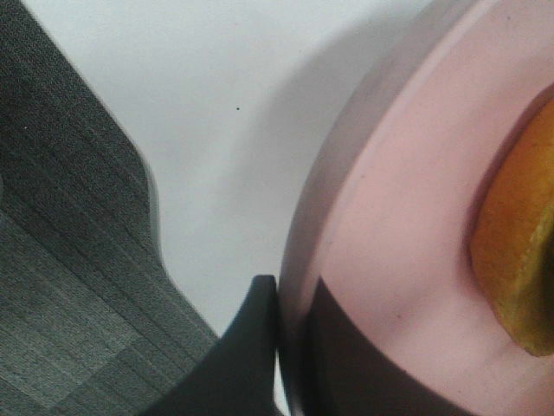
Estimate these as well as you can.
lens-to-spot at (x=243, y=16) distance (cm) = 17.2
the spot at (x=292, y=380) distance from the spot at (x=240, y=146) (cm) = 11.5
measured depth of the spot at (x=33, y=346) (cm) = 96.6
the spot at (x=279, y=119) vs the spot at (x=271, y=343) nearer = spot at (x=271, y=343)
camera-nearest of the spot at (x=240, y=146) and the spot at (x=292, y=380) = spot at (x=292, y=380)
